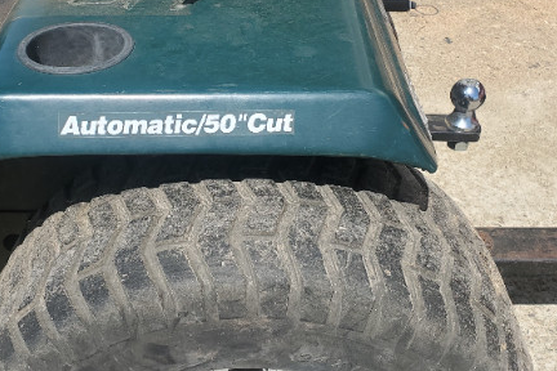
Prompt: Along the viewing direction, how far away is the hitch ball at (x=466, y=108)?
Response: 123.4cm

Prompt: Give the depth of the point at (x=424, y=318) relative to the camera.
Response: 100.2cm

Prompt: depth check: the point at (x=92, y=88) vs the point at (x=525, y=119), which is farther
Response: the point at (x=525, y=119)

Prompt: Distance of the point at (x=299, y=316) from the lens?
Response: 99.5cm

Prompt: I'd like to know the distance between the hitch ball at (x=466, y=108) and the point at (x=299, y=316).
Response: 38.4cm

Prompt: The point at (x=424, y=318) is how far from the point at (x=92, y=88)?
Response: 38.8cm

